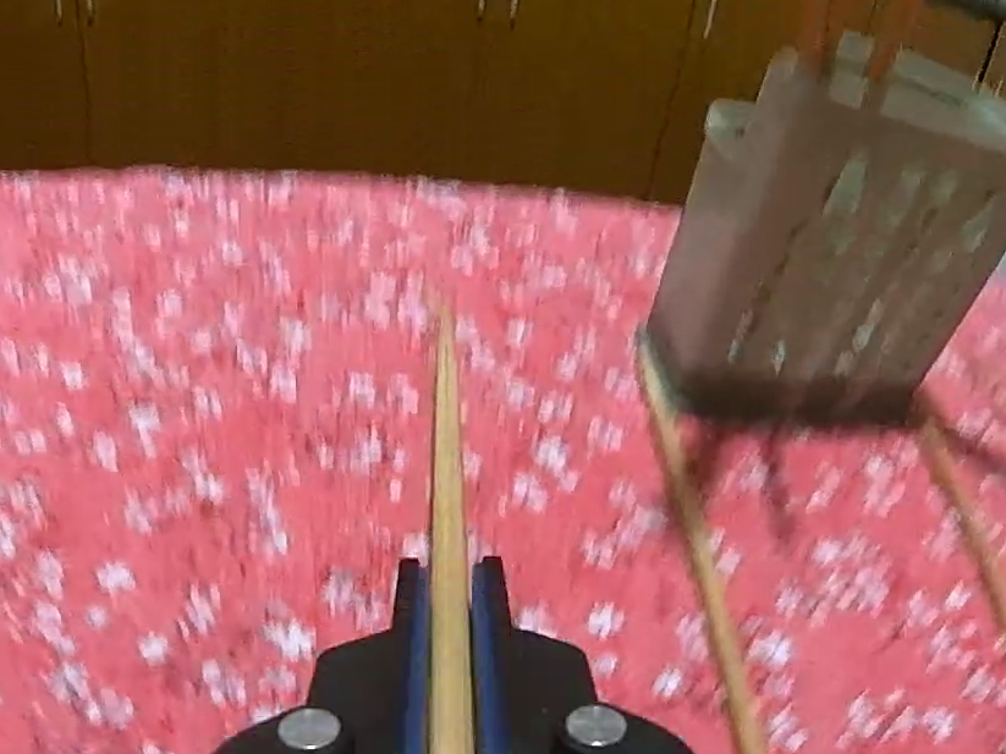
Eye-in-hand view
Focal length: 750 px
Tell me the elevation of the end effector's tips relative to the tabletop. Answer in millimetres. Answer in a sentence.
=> The tool tip's height over the tabletop is 76 mm.
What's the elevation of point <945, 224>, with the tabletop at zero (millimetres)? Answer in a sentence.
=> Relative to the tabletop, the height of point <945, 224> is 104 mm.
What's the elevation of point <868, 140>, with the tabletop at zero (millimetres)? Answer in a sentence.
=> Point <868, 140> is 128 mm above the tabletop.
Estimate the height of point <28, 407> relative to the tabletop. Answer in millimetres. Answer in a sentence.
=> Relative to the tabletop, the height of point <28, 407> is 0 mm.
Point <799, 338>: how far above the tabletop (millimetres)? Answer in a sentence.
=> Point <799, 338> is 42 mm above the tabletop.
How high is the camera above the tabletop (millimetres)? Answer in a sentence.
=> The lens's height over the tabletop is 190 mm.
